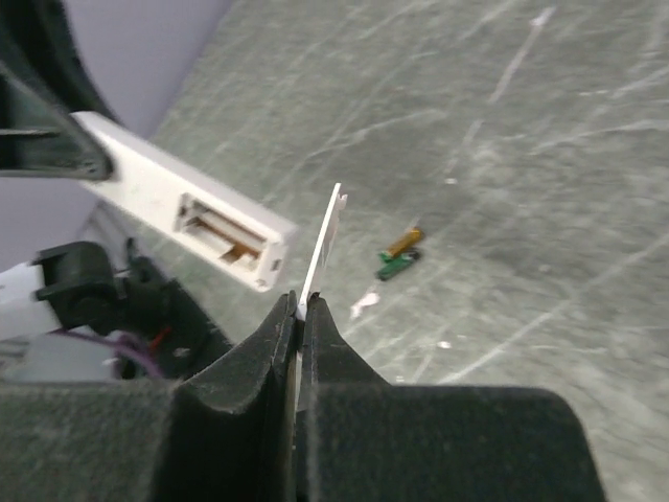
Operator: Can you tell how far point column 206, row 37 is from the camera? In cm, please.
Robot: I'd say 72.8 cm.
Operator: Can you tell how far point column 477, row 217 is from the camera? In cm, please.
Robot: I'd say 37.9 cm.
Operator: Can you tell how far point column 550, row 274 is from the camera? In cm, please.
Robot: I'd say 33.5 cm.
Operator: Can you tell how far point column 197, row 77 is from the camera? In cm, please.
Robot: I'd say 70.2 cm.
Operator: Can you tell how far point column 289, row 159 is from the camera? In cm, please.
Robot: I'd say 52.7 cm.
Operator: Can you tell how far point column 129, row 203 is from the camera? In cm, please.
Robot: I'd say 24.1 cm.
